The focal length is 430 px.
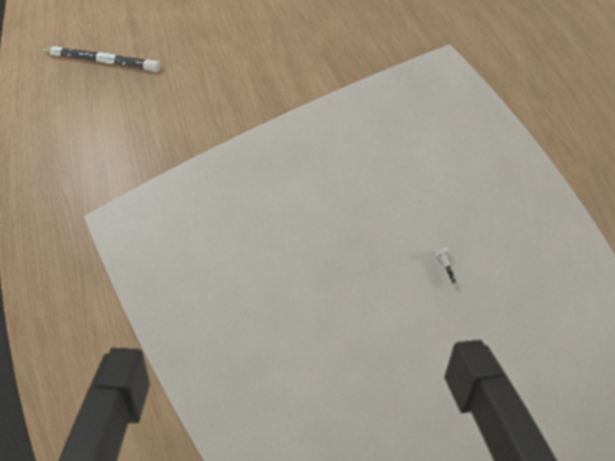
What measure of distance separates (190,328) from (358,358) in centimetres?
12.2

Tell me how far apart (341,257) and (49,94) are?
12.64 inches

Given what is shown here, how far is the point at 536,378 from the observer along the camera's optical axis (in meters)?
0.299

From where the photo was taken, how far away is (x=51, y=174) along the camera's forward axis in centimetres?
32.5

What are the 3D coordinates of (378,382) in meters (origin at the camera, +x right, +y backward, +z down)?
(0.052, -0.290, 0.108)

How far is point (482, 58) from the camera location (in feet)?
1.364

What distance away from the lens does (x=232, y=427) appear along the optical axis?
0.887 ft

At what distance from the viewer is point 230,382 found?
0.923ft

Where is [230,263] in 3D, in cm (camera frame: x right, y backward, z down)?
(-5.7, -31.2, 2.4)

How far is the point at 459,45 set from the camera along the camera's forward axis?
41.9 centimetres

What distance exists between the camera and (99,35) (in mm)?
386

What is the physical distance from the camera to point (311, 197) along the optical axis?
0.336m

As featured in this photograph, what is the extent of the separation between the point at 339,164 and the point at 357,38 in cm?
15.5
